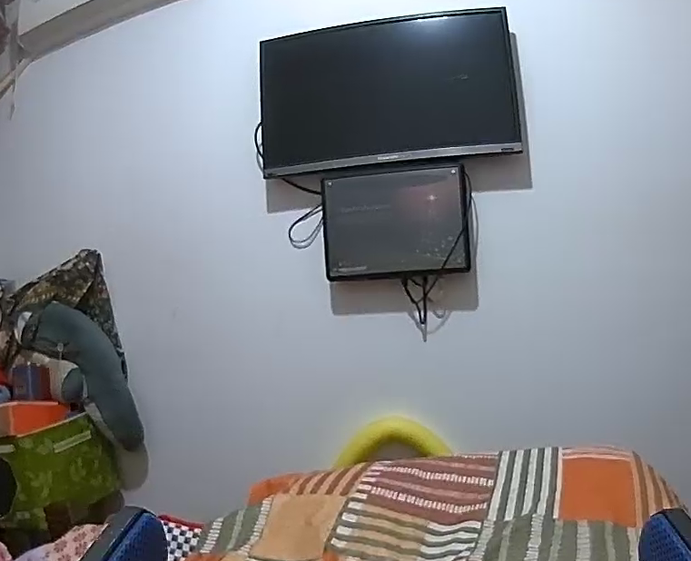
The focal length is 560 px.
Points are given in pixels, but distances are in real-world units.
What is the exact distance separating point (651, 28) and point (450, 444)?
138.1 cm

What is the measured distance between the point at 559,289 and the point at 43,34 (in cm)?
209.9

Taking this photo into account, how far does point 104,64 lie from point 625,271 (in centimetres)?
187.8

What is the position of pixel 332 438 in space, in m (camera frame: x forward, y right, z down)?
(1.627, -0.042, 0.468)

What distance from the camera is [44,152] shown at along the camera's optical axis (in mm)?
1916

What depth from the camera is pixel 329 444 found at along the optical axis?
1629 millimetres

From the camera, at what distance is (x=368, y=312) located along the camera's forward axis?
1596 mm

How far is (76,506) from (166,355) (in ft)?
1.899

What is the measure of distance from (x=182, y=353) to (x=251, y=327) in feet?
0.861

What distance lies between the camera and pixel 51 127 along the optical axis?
1.909m

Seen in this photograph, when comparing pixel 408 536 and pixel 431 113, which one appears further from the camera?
pixel 431 113

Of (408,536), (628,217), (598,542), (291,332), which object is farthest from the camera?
(291,332)

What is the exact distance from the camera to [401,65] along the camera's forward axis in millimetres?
1490

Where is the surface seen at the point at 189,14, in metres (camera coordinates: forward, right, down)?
(1.750, -0.553, -0.935)

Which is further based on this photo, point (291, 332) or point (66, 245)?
point (66, 245)

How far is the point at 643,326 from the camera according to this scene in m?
1.388

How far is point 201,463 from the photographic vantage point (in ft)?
5.725

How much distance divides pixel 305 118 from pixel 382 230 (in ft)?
1.308

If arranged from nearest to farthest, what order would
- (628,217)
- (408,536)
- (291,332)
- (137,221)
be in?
(408,536), (628,217), (291,332), (137,221)

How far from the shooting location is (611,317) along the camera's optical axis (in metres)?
1.413

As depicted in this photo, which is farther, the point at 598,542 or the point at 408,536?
the point at 408,536

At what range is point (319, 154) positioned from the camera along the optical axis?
155.0cm

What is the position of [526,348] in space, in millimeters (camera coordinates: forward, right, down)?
(1478, 494, 180)
